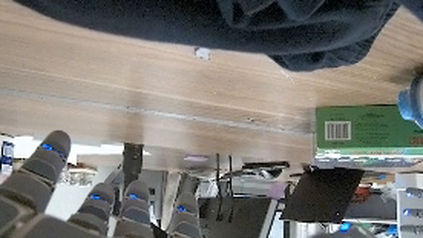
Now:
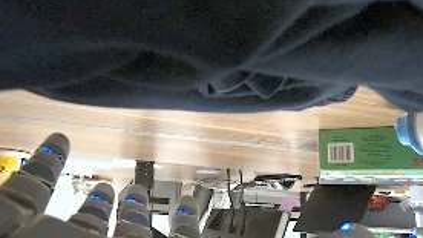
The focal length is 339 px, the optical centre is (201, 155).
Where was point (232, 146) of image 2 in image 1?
[225, 127]
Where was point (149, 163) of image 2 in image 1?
[137, 147]
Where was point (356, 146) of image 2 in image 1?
[353, 124]
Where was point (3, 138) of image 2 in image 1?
out of view
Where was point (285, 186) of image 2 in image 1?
[273, 175]
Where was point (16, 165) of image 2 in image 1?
out of view
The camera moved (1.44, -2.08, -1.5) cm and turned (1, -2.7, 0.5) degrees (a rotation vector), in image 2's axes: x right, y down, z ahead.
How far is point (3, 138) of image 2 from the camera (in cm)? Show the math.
Match in image 1: out of view, so can't triangulate
Depth by eye ≈ 62.0 cm
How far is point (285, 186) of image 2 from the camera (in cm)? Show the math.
Match in image 1: (273, 175)
Lens distortion: small
Corrected for the turn = (273, 175) rotated by (-1, 2.7, -0.5) degrees = (290, 180)
Shift in y = 180 - 186 = -6 px, too small to triangulate
Depth by eye ≈ 131.6 cm
